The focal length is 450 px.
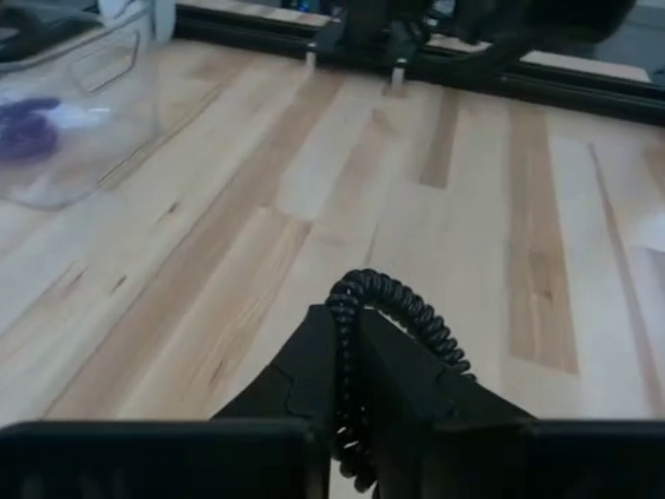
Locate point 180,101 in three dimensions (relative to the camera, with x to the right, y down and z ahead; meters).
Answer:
(-0.160, -0.155, 0.465)

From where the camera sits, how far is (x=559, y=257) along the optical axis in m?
0.339

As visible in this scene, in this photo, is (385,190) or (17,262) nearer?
(17,262)

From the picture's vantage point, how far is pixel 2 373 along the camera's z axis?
0.734ft

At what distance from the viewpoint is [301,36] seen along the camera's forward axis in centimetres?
59.6

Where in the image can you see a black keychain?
(394, 308)

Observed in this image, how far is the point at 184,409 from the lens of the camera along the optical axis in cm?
22.2

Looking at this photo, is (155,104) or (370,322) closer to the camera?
(370,322)

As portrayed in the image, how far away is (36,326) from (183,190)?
150 mm

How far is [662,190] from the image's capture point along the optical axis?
1.392 ft

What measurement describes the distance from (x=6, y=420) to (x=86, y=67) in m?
0.225

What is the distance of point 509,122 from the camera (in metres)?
0.498

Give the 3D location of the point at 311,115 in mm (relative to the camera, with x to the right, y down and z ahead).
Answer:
(-23, -139, 467)

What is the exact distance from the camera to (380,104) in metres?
0.502

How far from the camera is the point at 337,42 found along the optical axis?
0.560 meters

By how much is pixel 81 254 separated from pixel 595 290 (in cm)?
35.1

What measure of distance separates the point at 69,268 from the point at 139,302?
5.8cm

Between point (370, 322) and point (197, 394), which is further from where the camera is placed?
point (197, 394)
